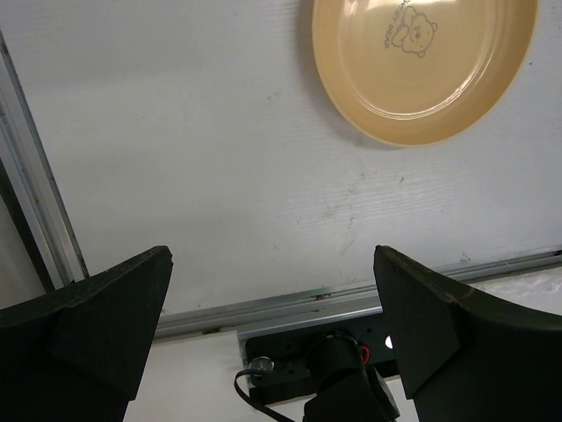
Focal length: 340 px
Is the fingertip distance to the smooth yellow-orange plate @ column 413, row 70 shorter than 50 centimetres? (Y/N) Y
